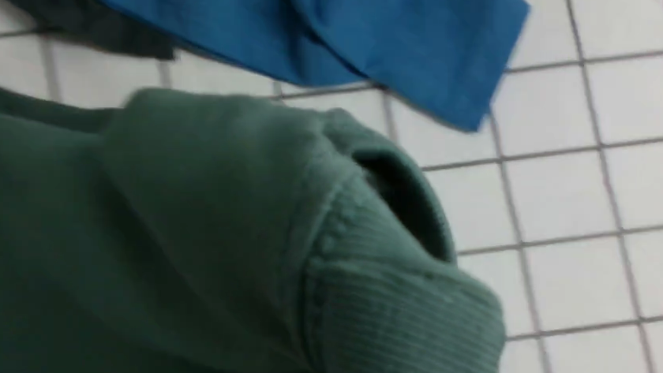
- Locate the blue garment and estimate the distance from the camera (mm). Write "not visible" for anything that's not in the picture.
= (409, 19), 312 mm
